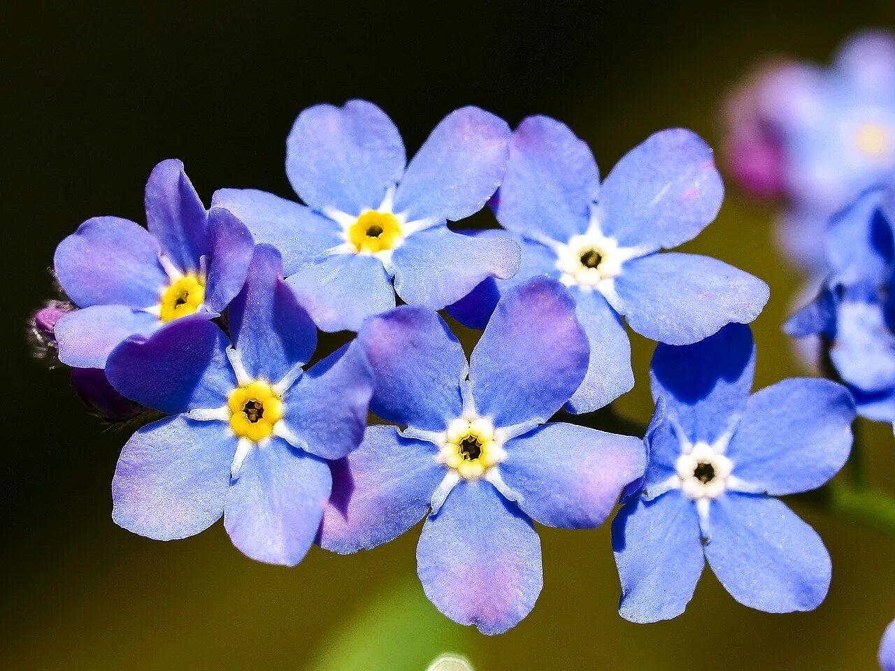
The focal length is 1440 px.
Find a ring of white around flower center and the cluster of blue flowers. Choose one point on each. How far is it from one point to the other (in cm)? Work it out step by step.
Ring of white around flower center: pixel (591, 259), depth ~ 3.8 cm
Cluster of blue flowers: pixel (424, 389), depth ~ 3.4 cm
Offset in the image plane ~ 0.5 cm
Depth offset = 3.8 - 3.4 = 0.4 cm
Total distance = sqrt(offset in the image plane**2 + depth offset**2) = sqrt(0.5**2 + 0.4**2) = 0.6 cm
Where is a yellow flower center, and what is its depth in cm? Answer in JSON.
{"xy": [470, 447], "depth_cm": 3.5}
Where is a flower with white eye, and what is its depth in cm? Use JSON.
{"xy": [728, 482], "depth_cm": 3.7}
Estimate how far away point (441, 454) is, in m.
0.035
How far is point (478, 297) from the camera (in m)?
0.035
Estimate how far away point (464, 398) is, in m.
0.035
